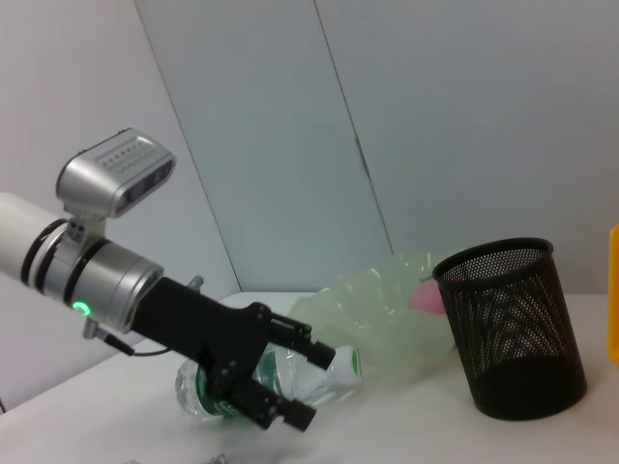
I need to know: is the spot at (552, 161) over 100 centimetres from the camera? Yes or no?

no

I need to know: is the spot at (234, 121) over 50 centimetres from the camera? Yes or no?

yes

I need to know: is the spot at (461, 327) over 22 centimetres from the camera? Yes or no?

yes

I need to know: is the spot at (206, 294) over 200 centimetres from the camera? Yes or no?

no

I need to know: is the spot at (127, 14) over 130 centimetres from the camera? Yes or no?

no

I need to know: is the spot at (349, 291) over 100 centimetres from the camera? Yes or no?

no

